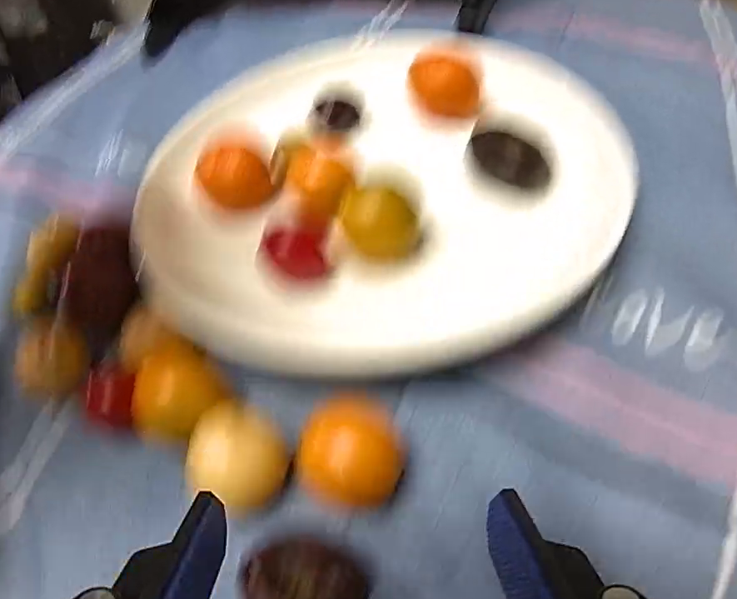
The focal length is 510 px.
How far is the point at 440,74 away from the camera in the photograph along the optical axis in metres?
0.275

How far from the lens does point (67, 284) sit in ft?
0.733

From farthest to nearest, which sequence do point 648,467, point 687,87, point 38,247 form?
point 687,87 → point 38,247 → point 648,467

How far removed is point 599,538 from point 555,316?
0.094 meters

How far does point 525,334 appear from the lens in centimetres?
20.4

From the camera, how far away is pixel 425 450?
0.589 feet

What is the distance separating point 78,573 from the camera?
0.166m

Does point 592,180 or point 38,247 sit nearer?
point 592,180

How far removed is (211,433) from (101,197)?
230 millimetres

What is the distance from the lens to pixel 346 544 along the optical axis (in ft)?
0.538

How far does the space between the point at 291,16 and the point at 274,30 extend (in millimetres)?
37

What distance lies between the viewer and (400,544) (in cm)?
16.0

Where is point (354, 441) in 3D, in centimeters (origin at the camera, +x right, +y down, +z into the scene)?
(-0.5, 4.5, 16.0)

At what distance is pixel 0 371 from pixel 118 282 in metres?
0.102

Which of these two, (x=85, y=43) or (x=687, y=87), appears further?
(x=85, y=43)

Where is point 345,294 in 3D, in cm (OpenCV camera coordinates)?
(-1.0, -0.2, 22.4)

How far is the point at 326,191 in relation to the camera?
0.227 meters

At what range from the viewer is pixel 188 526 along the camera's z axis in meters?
0.089

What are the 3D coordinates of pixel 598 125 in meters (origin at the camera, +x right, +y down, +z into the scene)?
(0.121, -0.096, 0.243)

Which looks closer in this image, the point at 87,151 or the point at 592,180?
the point at 592,180

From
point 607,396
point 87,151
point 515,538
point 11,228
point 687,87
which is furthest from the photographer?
point 87,151

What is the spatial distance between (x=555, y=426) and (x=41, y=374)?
0.748 feet

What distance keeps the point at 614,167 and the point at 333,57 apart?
20.1cm
